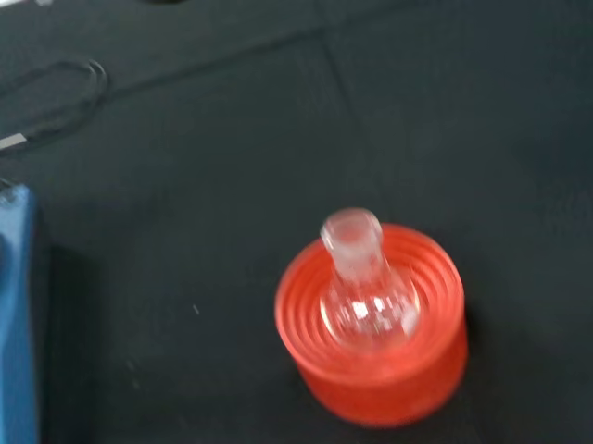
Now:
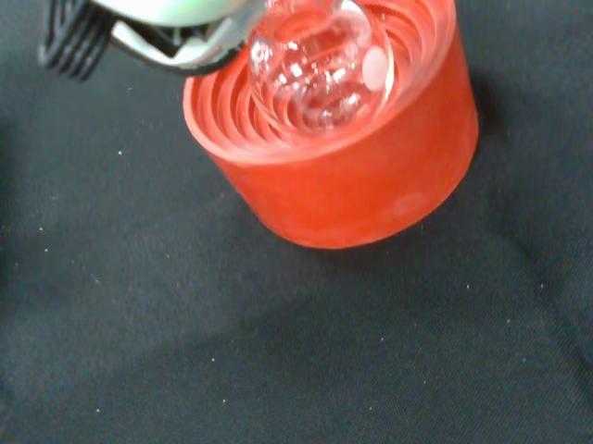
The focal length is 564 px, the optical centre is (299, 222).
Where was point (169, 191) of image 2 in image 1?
[237, 351]
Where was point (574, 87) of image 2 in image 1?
[530, 328]
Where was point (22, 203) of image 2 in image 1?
[114, 339]
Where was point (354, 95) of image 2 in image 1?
[393, 333]
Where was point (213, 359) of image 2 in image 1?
out of view
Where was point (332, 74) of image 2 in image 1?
[382, 319]
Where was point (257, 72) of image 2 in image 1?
[328, 304]
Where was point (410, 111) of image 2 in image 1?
[432, 359]
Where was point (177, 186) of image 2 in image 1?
[244, 348]
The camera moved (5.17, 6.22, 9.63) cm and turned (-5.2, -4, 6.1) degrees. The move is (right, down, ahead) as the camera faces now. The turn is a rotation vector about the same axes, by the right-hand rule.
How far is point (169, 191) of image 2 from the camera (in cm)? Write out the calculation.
Same point in image 1: (237, 351)
Lens distortion: small
Corrected for the turn = (237, 351) rotated by (5.2, 4, -6.1) degrees = (288, 301)
Parallax in x = 288 - 169 = 119 px
Pixels from centre = 288 - 299 = -11 px
Depth = (focal length * move right - pixels from centre * move ahead) / parallax = (564 * 5.17 - (-11) * 9.63) / 119 = (2915.88 - (-105.93)) / 119 = 3021.81 / 119 = 25.4 cm
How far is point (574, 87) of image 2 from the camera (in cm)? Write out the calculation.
Same point in image 1: (530, 328)
Lens distortion: small
Corrected for the turn = (530, 328) rotated by (5.2, 4, -6.1) degrees = (582, 251)
Parallax in y = 251 - 87 = 164 px
Pixels from centre = 251 - 222 = 29 px
Depth = (focal length * move down - pixels from centre * move ahead) / parallax = (564 * 6.22 - 29 * 9.63) / 164 = (3508.08 - 279.27) / 164 = 3228.81 / 164 = 19.7 cm
